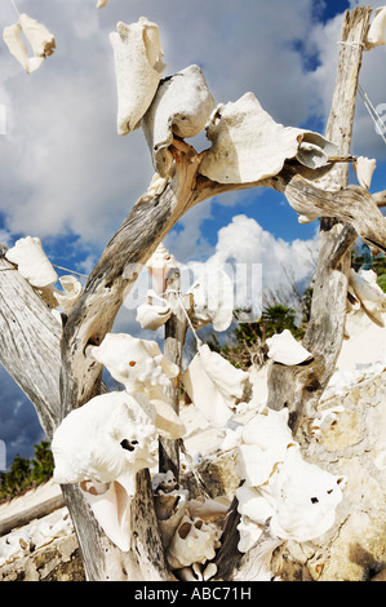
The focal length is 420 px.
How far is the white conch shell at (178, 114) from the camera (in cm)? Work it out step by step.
Edges: (200, 68), (152, 164)
True span ≈ 33.4 cm
Span in the image = √((200 − 152)² + (164 − 68)²) = 107 px
Distance from the camera = focal length × true span / span in the image = 420 × 33.4 / 107 = 131.1 cm
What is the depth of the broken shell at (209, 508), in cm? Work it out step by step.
Edges: (187, 508), (229, 507)
True span ≈ 17.1 cm
Span in the image = √((229 − 187)² + (508 − 507)²) = 42 px
Distance from the camera = focal length × true span / span in the image = 420 × 17.1 / 42 = 171.0 cm
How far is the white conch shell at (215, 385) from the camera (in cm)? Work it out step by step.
Edges: (190, 362), (243, 399)
True span ≈ 23.3 cm
Span in the image = √((243 − 190)² + (399 − 362)²) = 65 px
Distance from the camera = focal length × true span / span in the image = 420 × 23.3 / 65 = 150.6 cm
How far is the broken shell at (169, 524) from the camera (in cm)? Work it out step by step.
Edges: (159, 491), (168, 547)
True span ≈ 20.5 cm
Span in the image = √((168 − 159)² + (547 − 491)²) = 57 px
Distance from the camera = focal length × true span / span in the image = 420 × 20.5 / 57 = 151.1 cm
